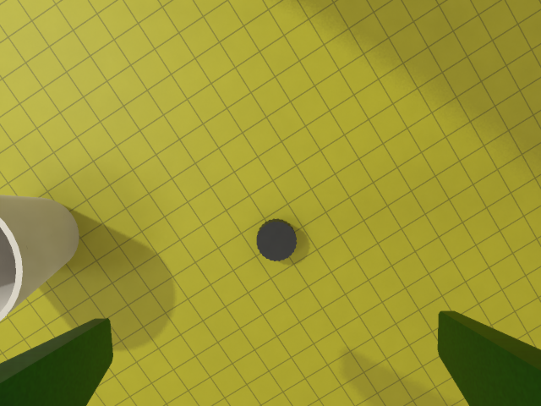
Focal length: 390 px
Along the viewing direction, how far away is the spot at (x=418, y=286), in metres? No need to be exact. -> 0.26 m
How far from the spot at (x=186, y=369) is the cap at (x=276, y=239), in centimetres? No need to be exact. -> 11 cm
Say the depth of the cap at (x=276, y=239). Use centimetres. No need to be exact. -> 24 cm
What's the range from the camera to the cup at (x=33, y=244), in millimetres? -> 191 mm
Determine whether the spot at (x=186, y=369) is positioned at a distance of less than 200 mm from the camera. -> no
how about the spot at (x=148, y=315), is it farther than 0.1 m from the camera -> yes
